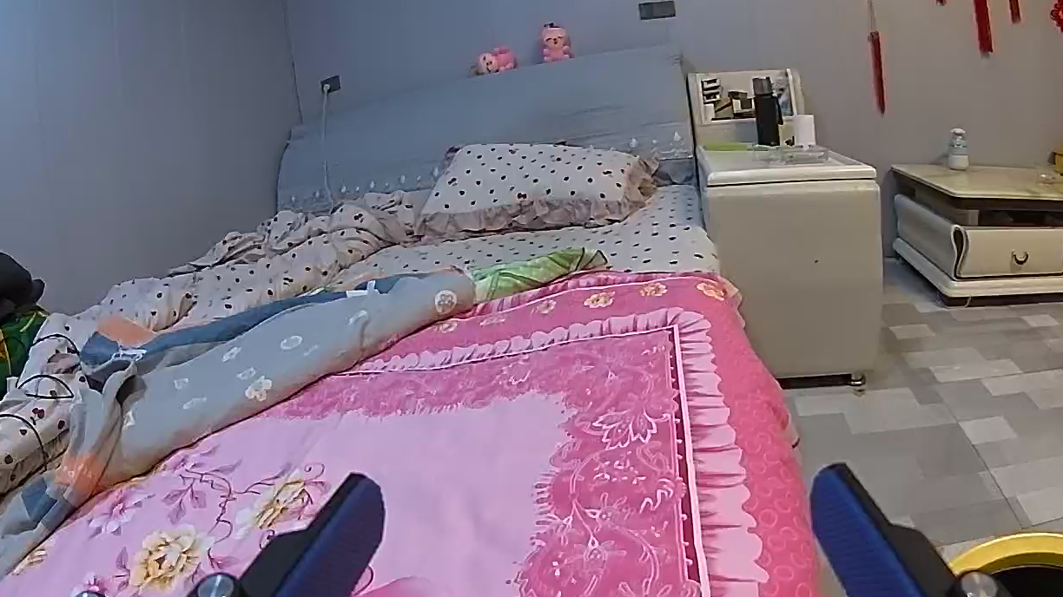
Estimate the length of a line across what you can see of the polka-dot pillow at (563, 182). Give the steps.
Physical span ≈ 78.9 cm
Edge pixels: (431, 193), (651, 176)
Span in pixels = √((651 − 431)² + (193 − 176)²) = 221 px
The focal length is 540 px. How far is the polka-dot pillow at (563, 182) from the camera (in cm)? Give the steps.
Depth = focal length × physical span ÷ span in pixels = 540 × 78.9 ÷ 221 = 192.8 cm
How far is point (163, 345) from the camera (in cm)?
88.5
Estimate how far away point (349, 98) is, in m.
2.44
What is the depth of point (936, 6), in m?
1.80
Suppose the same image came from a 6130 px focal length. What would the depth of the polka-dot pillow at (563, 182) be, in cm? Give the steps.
Depth = focal length × physical span ÷ span in pixels = 6130 × 78.9 ÷ 221 = 2188.5 cm
